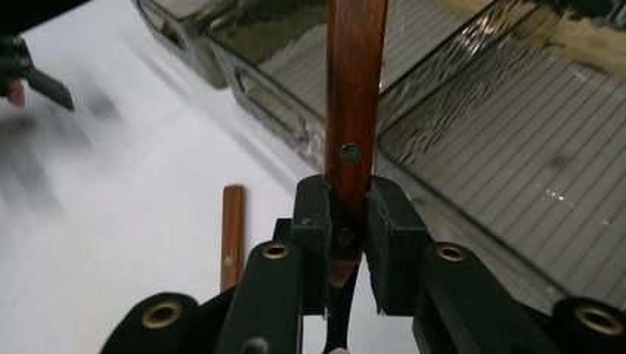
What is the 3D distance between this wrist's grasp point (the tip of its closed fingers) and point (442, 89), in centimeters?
12.3

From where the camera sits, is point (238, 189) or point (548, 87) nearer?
point (238, 189)

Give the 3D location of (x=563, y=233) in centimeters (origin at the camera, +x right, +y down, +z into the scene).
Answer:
(16.6, 3.8, 21.1)

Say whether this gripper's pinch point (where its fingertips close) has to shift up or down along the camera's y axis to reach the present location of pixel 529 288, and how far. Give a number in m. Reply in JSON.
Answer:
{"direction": "down", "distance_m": 0.043}

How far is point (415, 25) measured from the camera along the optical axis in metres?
0.34

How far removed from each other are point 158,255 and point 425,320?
0.22 m

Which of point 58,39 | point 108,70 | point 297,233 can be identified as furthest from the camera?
point 58,39

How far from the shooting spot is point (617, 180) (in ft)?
0.74

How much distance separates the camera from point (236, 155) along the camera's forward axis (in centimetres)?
27.8

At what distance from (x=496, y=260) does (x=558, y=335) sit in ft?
0.34

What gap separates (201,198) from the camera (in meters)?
0.26

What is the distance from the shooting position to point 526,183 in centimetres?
23.1

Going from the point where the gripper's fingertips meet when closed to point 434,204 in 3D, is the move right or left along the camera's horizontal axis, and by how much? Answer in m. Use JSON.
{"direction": "right", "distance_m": 0.052}

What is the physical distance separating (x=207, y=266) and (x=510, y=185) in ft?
0.74

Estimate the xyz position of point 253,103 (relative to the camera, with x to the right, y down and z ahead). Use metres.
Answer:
(-0.050, -0.061, 0.270)

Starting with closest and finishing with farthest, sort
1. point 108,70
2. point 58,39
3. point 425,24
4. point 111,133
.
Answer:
point 111,133 < point 425,24 < point 108,70 < point 58,39

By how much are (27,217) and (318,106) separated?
271 mm

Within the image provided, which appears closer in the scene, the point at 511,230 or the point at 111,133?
the point at 511,230

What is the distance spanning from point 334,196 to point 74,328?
0.23 m

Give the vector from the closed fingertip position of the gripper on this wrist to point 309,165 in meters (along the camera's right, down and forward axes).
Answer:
(-0.012, -0.016, 0.150)

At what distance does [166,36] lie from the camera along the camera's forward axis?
0.34 meters

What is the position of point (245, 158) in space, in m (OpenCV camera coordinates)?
(-0.057, -0.016, 0.275)

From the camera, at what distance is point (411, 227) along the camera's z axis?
7.1 cm

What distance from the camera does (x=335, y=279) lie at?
0.10 m

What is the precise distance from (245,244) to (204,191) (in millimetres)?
62

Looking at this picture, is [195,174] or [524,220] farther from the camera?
[195,174]

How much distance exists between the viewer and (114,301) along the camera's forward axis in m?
0.23
